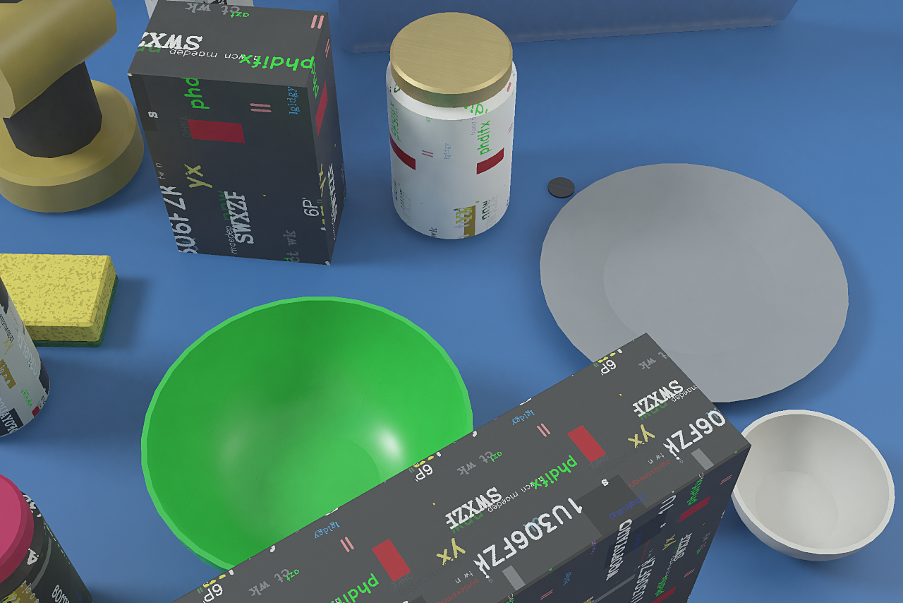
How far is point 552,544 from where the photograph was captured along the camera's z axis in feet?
1.165

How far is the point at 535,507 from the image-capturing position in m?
0.363

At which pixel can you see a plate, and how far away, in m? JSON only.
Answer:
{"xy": [697, 277], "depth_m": 0.768}

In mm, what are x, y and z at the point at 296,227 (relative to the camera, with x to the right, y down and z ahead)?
(-102, -48, 751)

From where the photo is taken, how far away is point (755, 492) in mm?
670

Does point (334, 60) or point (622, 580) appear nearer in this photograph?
point (622, 580)

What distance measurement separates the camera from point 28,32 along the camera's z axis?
0.703m

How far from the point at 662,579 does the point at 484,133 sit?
0.357 meters

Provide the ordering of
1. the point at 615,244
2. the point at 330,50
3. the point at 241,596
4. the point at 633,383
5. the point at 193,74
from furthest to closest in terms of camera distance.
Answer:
the point at 615,244
the point at 330,50
the point at 193,74
the point at 633,383
the point at 241,596

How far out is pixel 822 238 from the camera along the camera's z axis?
775mm

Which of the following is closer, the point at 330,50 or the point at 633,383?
the point at 633,383

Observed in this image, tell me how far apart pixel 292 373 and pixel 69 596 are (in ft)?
0.614

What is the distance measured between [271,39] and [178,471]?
0.256 meters

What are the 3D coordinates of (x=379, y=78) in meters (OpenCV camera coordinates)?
(-0.057, -0.175, 0.894)

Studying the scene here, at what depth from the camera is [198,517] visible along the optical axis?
63.3 cm

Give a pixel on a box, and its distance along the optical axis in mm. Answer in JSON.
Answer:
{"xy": [243, 128], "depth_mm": 684}

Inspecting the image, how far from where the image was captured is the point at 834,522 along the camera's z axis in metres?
0.658

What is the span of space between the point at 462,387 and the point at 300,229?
0.184 meters

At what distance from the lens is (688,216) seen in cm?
80.0
